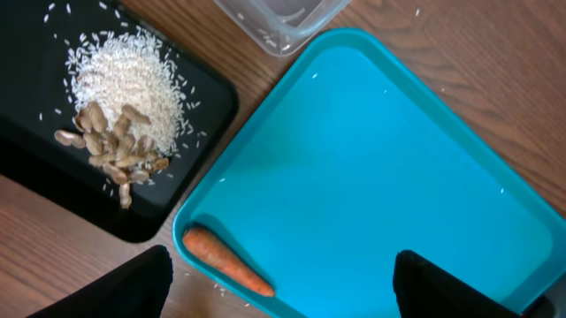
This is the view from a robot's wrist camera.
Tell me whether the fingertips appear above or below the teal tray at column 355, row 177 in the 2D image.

below

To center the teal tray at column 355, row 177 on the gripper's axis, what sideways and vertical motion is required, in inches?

3.1 inches right, then 3.3 inches down

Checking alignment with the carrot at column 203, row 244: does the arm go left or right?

left

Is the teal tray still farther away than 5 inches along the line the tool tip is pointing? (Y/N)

Y

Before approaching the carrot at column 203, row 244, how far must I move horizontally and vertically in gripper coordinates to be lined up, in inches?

3.2 inches left, then 5.3 inches down

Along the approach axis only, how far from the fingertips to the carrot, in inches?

~6.1 inches

